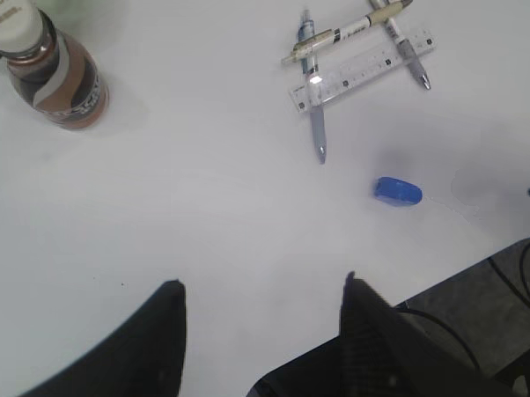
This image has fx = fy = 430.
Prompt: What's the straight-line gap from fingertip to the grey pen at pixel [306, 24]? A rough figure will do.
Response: About 36cm.

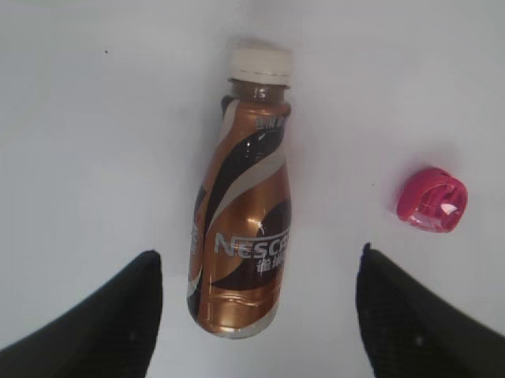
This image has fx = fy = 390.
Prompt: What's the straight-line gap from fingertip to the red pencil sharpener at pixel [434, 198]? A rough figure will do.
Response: About 17cm.

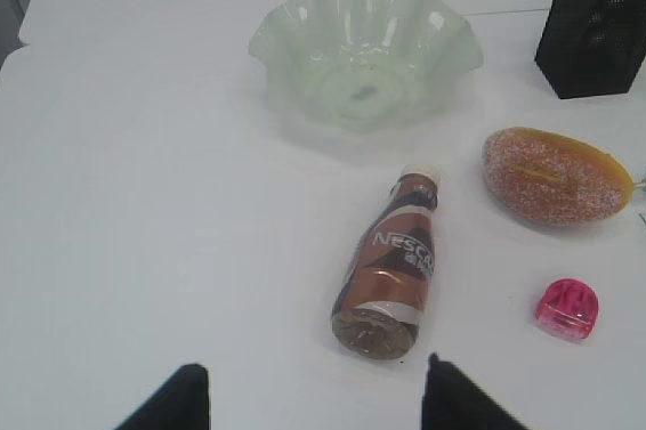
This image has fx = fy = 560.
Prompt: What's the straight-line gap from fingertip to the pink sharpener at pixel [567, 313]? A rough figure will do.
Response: About 32cm.

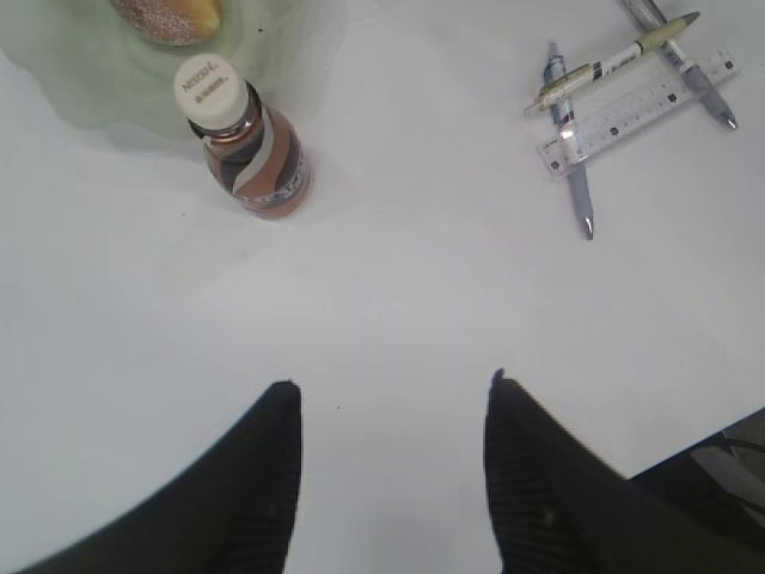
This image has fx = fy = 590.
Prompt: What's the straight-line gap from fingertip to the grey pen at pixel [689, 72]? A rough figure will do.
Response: About 42cm.

